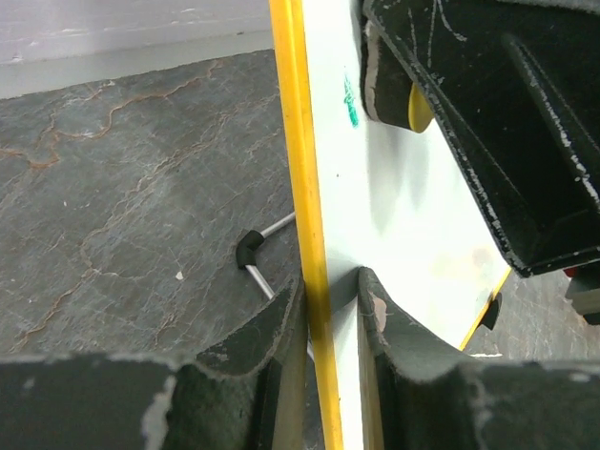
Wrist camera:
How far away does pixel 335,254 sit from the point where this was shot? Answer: Pixel 335,254 has a depth from the camera of 12.6 centimetres.
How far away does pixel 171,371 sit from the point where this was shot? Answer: Pixel 171,371 has a depth from the camera of 3.5 centimetres.
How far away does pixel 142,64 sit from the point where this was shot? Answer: Pixel 142,64 has a depth from the camera of 27.7 centimetres.
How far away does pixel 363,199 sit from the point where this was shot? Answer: Pixel 363,199 has a depth from the camera of 13.3 centimetres.
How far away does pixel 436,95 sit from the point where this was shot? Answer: Pixel 436,95 has a depth from the camera of 9.7 centimetres.
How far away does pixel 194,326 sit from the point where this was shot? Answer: Pixel 194,326 has a depth from the camera of 22.6 centimetres.
